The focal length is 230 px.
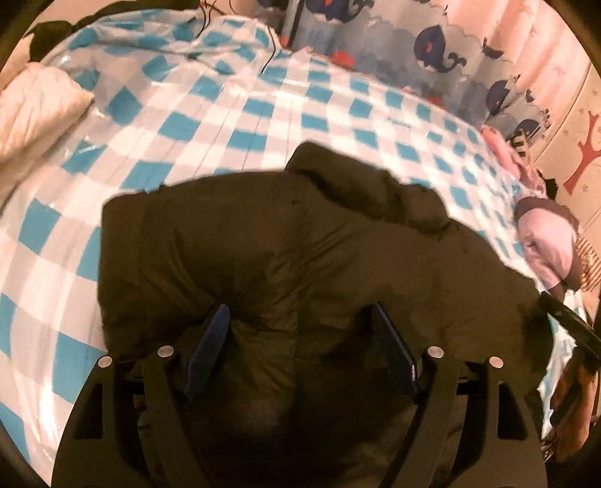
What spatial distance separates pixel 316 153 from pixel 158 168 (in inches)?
7.64

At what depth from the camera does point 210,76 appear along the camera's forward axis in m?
0.332

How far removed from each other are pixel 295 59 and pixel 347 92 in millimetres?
192

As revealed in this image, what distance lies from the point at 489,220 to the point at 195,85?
68.8 cm

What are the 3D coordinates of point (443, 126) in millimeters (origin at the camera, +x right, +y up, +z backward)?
(447, 365, -545)

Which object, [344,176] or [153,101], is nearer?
[344,176]

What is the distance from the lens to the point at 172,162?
254mm

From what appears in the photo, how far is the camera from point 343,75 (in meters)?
0.499

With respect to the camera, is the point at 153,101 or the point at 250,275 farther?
the point at 153,101

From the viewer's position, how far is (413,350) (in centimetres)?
7.5

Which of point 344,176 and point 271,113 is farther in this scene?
point 271,113

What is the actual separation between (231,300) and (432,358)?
109 mm

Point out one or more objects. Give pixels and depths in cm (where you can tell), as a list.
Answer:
- pink garment [548, 247]
- dark olive padded jacket [301, 255]
- white quilted pillow [34, 109]
- bed [263, 105]: 38.7 cm

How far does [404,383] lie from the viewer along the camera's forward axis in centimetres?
6.9

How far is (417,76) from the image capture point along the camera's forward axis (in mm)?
685

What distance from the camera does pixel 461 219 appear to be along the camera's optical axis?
368 millimetres

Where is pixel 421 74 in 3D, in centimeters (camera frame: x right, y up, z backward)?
(51.7, 71.6, -67.3)

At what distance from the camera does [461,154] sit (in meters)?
0.523
